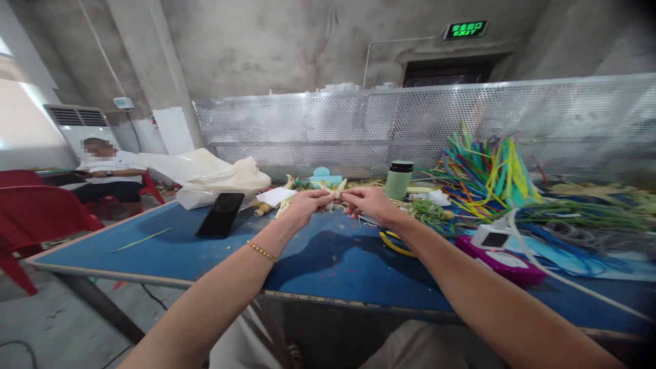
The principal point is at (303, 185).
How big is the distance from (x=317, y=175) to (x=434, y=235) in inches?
21.94

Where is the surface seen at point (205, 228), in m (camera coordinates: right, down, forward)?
(-0.243, 0.141, 0.395)

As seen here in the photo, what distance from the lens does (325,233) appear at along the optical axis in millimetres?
383

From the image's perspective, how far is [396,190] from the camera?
0.537 meters

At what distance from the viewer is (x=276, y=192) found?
54.8 cm

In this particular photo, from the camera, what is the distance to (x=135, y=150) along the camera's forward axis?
117.25 inches

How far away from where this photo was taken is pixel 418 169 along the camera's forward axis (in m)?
0.720

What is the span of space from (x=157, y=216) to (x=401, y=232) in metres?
0.654

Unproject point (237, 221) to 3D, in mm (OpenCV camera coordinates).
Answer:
(-185, 134, 452)

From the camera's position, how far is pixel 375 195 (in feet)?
0.953

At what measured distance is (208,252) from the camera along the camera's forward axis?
0.329 meters

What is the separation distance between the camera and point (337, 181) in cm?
71.1

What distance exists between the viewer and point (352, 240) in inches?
14.00

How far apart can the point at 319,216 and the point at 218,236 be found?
0.265 metres

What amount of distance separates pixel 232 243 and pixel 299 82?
2.434 metres

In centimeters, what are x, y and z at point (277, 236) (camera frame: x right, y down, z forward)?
(-4.2, 11.3, 26.6)
